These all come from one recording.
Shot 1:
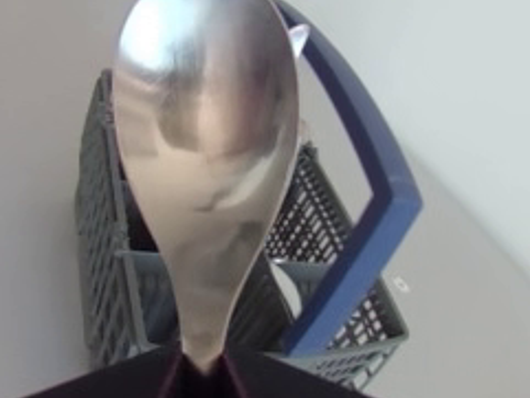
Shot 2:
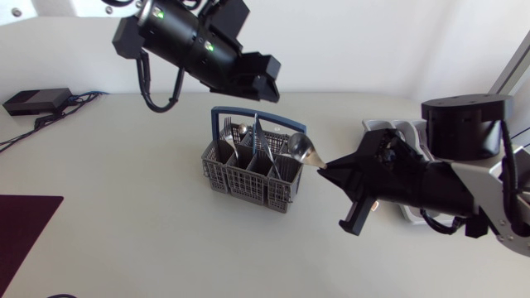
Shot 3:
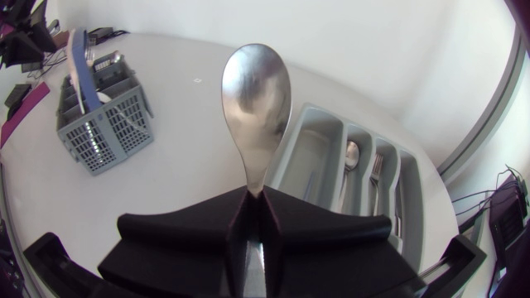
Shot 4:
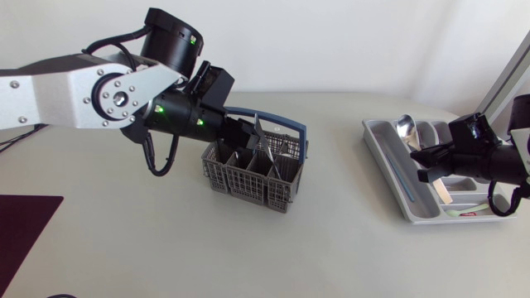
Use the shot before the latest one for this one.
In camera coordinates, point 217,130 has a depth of 0.348m.
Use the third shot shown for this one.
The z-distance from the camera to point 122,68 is 0.297m.
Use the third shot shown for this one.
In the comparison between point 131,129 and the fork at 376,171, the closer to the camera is point 131,129.
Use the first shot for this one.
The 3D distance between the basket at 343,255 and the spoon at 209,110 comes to 0.113m.
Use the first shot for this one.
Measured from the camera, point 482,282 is 0.579m away.
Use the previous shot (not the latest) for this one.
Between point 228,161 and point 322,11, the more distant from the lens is point 322,11.
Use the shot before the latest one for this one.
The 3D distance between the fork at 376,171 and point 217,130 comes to 0.323m.
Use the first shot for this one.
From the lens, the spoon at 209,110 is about 0.093m away.
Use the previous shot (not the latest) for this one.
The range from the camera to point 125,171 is 0.255m.
